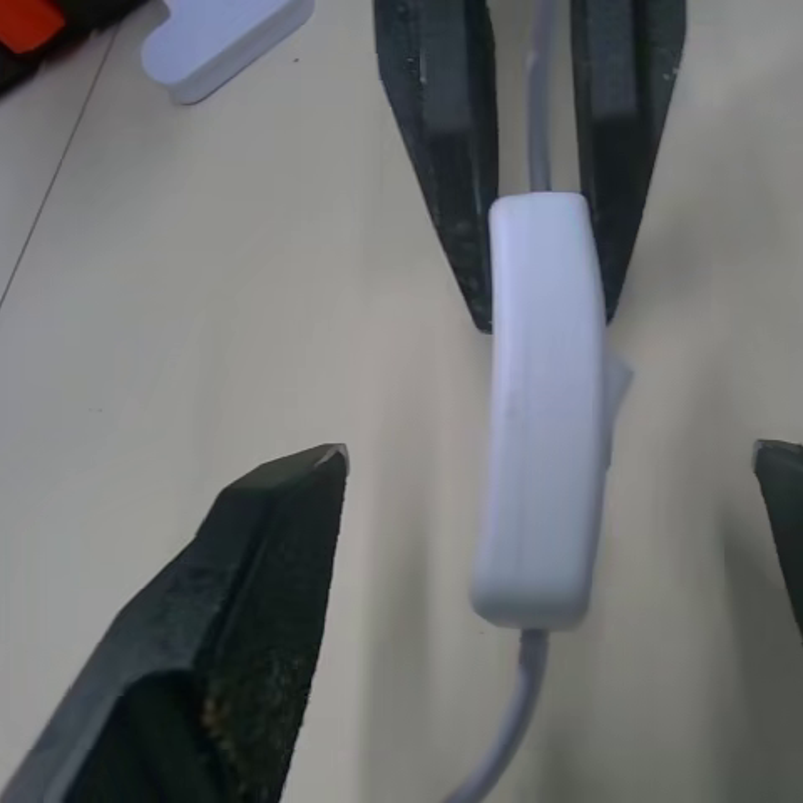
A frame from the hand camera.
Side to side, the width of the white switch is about 0.6 inches.
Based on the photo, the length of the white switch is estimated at 2.3 inches.
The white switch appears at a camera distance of 3.2 inches.
